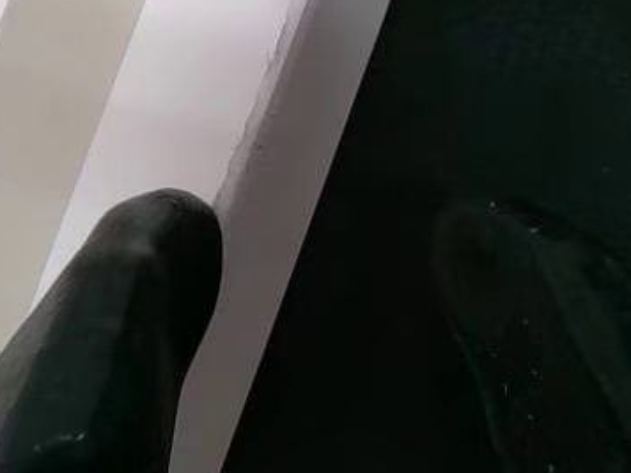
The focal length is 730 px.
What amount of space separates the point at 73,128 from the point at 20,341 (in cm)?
9.8

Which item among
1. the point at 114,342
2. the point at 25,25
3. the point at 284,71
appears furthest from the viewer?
the point at 25,25

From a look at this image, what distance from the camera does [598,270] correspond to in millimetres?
72

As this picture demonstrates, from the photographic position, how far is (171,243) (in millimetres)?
80

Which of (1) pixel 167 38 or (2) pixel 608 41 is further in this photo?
(1) pixel 167 38

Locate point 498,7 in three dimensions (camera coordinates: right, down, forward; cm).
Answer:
(3.5, -4.3, 13.5)

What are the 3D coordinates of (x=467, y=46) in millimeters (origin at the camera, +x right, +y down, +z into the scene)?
(29, -36, 136)

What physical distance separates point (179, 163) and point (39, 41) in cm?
3.8

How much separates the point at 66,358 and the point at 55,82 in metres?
0.10

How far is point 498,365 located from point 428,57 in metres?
0.07

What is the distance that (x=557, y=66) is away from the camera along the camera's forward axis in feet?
0.42

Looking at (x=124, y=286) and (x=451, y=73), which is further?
(x=451, y=73)

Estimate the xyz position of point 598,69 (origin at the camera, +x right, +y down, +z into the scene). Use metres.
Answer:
(0.049, -0.029, 0.126)

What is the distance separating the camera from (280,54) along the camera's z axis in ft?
0.34

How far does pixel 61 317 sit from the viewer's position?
6.5 cm

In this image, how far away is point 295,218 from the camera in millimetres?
120

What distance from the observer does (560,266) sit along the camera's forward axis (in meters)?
0.07

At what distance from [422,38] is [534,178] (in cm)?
3.6

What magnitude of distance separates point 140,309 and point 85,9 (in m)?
0.10

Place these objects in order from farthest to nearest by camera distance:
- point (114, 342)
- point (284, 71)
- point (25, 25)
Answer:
point (25, 25) → point (284, 71) → point (114, 342)

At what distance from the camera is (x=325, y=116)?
0.12m

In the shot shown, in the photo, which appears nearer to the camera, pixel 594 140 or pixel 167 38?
pixel 594 140

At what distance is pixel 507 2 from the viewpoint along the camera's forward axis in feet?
0.44
